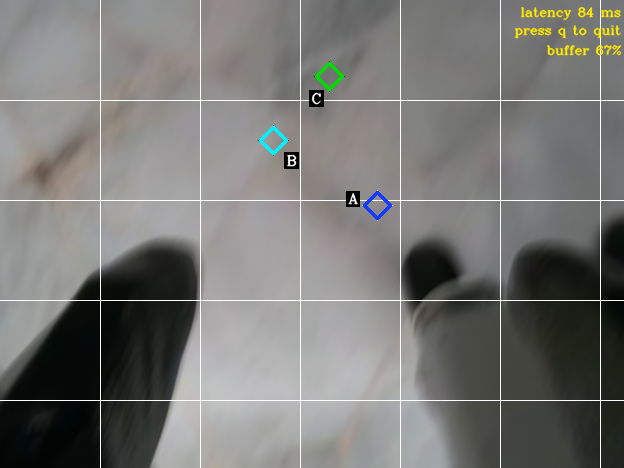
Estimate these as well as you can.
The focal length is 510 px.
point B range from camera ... 67.0 centimeters.
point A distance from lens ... 65.3 centimeters.
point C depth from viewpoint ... 65.4 centimeters.
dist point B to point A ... 16.1 centimeters.
